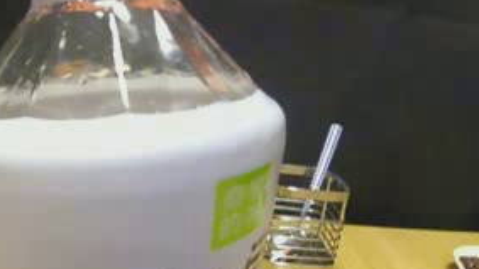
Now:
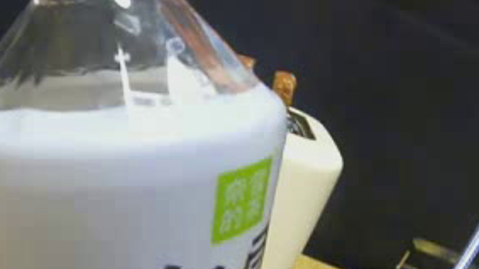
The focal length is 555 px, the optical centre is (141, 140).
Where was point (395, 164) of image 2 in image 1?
hidden
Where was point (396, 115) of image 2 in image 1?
hidden
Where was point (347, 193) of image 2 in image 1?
hidden
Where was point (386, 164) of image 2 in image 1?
hidden
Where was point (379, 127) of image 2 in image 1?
hidden
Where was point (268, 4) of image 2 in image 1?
hidden
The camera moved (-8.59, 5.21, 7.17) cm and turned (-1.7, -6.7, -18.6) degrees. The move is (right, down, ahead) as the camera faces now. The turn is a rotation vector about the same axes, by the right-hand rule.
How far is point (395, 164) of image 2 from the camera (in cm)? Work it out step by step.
In image 1: hidden, so can't triangulate
Depth by eye ≈ 57.0 cm
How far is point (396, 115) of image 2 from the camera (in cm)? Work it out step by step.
In image 1: hidden, so can't triangulate
Depth by eye ≈ 56.1 cm
